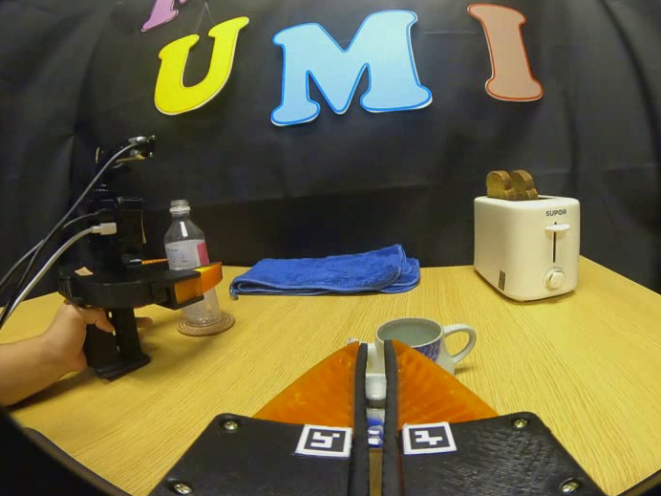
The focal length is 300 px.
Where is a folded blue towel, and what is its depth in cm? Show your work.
Pixel: (328, 274)
Edge pixels: (240, 274), (420, 267)
Span in the image = √((420 - 240)² + (274 - 267)²) = 180 px
True span ≈ 34.6 cm
Depth = focal length × true span / span in the image = 300 × 34.6 / 180 = 57.7 cm
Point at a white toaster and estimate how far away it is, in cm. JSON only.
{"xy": [526, 246], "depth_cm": 38.0}
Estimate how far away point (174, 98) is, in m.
0.618
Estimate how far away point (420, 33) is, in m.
0.577
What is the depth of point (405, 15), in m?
0.575
